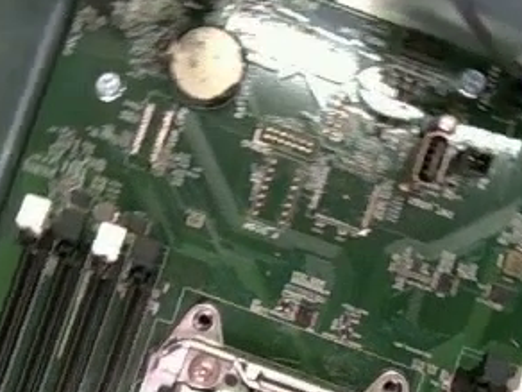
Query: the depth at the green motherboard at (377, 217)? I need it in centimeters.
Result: roughly 20.3 centimeters
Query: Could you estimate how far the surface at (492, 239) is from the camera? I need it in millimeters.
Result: roughly 204 millimeters
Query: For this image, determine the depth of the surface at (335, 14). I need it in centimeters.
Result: roughly 20.9 centimeters
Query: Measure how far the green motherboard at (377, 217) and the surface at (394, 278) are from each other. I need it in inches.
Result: roughly 0.7 inches
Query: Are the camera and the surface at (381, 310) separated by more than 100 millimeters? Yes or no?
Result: yes
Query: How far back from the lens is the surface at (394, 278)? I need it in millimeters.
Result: roughly 201 millimeters
